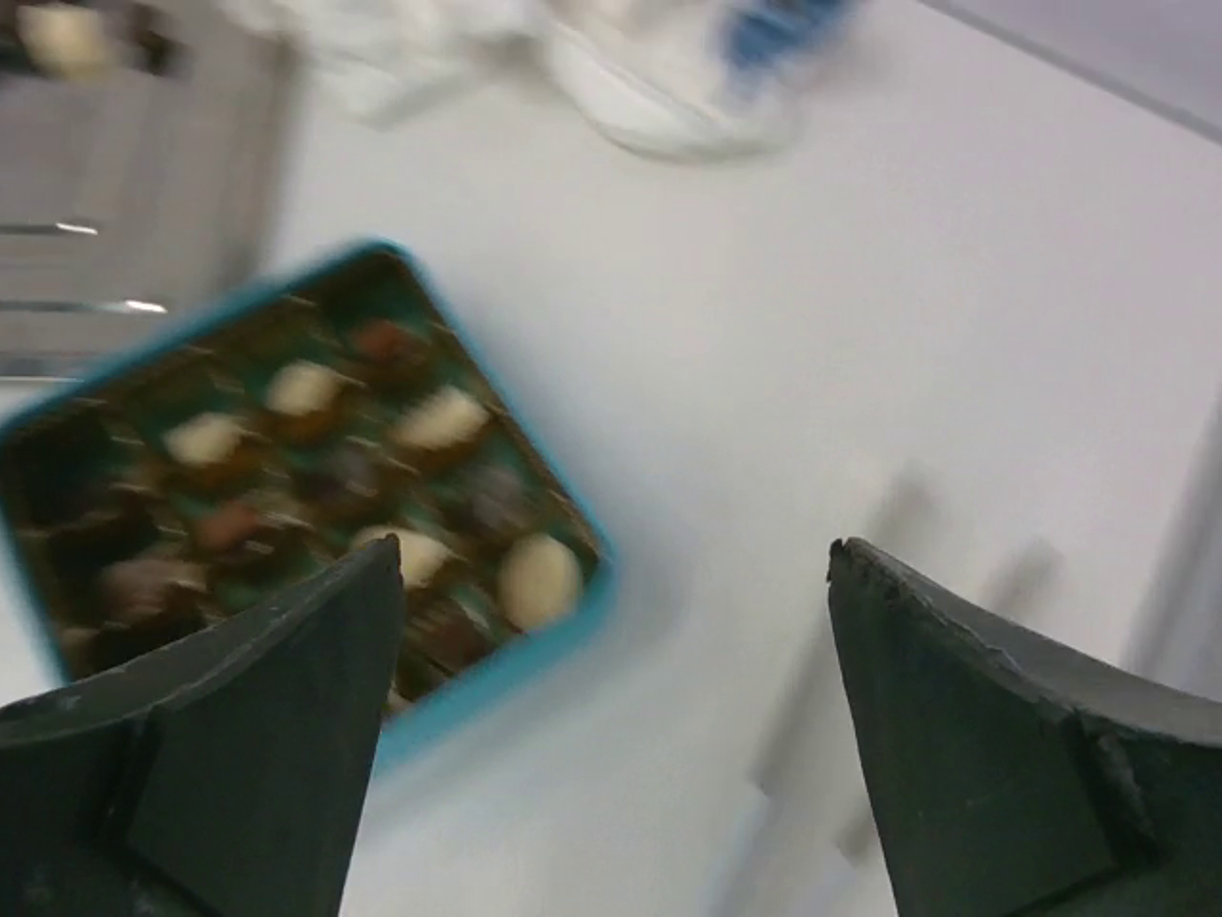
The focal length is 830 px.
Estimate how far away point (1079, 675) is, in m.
0.085
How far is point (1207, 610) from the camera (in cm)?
37.9
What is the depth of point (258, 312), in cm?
33.3
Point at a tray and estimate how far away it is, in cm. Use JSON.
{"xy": [111, 482], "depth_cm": 31.8}
